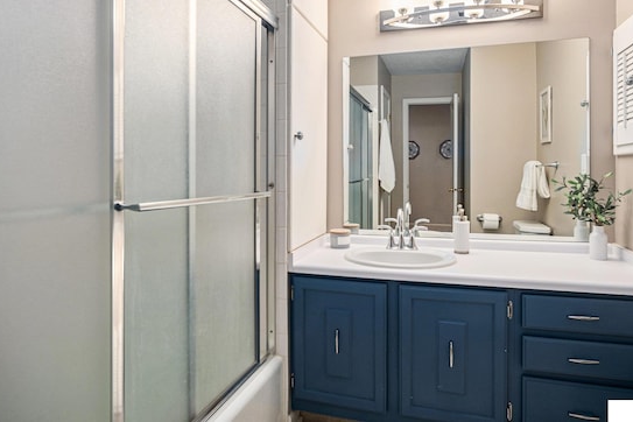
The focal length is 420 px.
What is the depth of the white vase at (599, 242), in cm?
200.2
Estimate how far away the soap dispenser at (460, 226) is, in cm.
221.1
